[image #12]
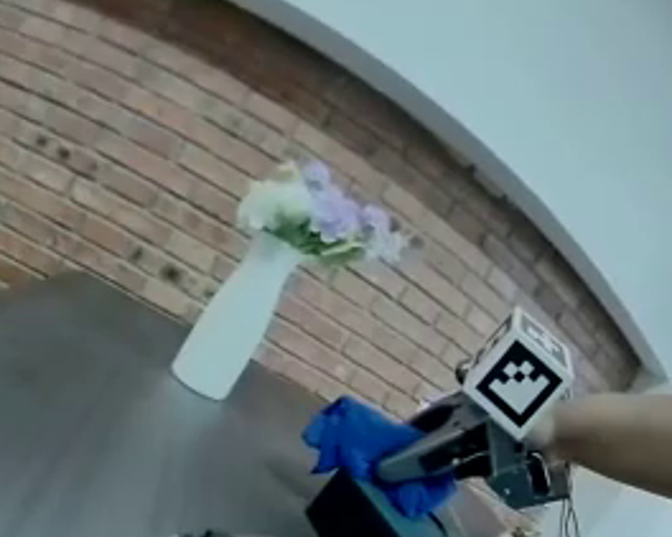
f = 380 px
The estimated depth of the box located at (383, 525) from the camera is 29.7 centimetres.
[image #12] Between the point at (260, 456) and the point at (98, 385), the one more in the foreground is the point at (98, 385).
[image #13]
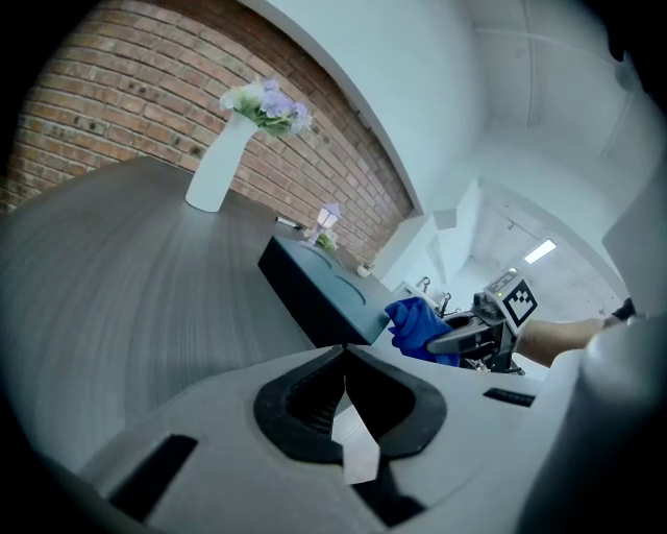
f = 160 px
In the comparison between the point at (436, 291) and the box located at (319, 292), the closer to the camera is the box located at (319, 292).
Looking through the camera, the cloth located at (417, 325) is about 21.0 centimetres away.
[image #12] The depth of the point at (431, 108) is 86.2 centimetres.
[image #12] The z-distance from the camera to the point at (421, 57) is 82.2 centimetres.
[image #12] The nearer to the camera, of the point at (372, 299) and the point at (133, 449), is the point at (133, 449).
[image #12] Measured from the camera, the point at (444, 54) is 84.0 centimetres away.
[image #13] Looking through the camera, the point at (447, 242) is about 197.6 centimetres away.
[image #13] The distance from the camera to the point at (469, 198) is 129.3 centimetres.
